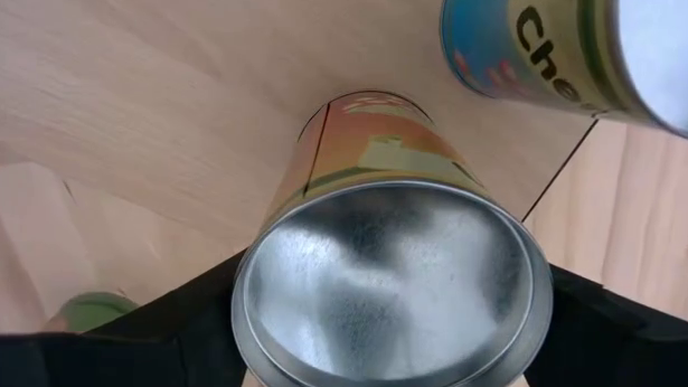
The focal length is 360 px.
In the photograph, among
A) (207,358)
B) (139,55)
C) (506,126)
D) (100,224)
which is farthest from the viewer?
(100,224)

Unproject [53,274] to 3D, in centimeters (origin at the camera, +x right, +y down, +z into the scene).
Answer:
(-18.9, 5.3, 23.4)

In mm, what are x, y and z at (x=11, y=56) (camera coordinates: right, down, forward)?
(-142, -59, 155)

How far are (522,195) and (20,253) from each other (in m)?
0.30

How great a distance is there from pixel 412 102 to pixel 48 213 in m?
0.23

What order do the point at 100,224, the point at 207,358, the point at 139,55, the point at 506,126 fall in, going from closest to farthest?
1. the point at 207,358
2. the point at 139,55
3. the point at 506,126
4. the point at 100,224

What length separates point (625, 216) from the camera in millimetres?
249

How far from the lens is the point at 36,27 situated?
0.497 feet

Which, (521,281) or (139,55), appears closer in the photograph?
(521,281)

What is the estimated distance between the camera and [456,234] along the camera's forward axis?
7.9 centimetres

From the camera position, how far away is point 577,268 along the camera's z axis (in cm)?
26.0

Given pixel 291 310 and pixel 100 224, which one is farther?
pixel 100 224

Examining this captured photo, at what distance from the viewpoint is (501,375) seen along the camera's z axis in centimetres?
8.5

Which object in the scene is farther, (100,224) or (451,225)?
(100,224)

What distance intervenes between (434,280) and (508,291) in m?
0.02

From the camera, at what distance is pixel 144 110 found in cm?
16.5

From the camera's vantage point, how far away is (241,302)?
0.08 m

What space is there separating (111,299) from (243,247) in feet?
0.40

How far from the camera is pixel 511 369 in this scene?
0.08m

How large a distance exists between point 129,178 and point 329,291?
0.14 meters

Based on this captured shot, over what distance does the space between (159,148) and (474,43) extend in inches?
5.68

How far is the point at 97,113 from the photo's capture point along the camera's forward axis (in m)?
0.16

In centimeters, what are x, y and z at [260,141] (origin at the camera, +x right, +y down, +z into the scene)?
(-4.0, -2.5, 17.2)
